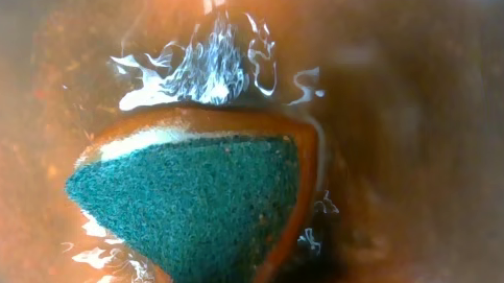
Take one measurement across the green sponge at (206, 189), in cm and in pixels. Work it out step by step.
Physical span ≈ 3.7 cm
Edge pixels: (143, 254), (258, 137)
Span in pixels = sqrt((258 - 143)^2 + (254 - 137)^2) = 164 px
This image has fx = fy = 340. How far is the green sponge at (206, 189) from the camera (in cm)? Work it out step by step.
Distance from the camera = focal length * physical span / span in pixels = 340 * 3.7 / 164 = 7.7 cm
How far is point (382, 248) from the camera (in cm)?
8.3
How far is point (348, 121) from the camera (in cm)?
7.6
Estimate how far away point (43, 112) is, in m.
0.09
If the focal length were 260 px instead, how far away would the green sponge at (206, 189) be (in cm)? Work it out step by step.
Distance from the camera = focal length * physical span / span in pixels = 260 * 3.7 / 164 = 5.9 cm
